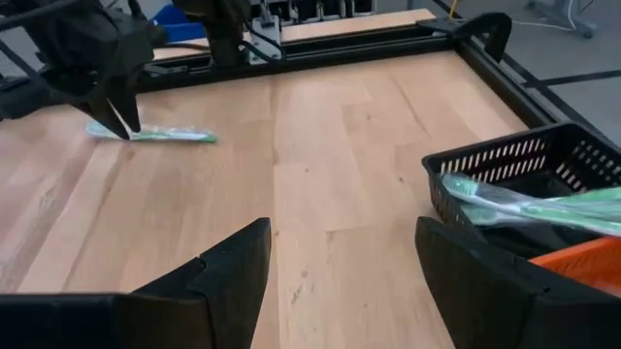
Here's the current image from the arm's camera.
Stitching this image onto the right end of a panorama, would the orange basket near (587, 262) sit nearer the stitch line than the far edge? No
If the black basket near (550, 161) were dragged vertically to the bottom of the photo, would the bottom-right quarter contain it? Yes
